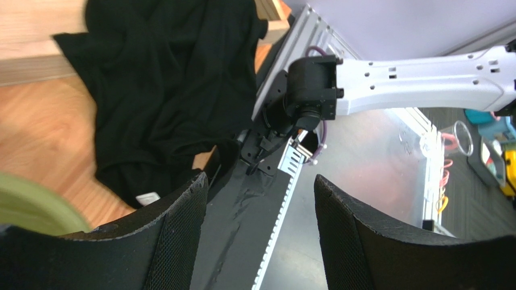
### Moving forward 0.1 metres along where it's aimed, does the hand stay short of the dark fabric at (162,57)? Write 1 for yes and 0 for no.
1

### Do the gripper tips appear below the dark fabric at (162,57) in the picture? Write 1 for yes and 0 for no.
1.

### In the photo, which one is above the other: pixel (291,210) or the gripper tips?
The gripper tips.

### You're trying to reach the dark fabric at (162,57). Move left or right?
Left.

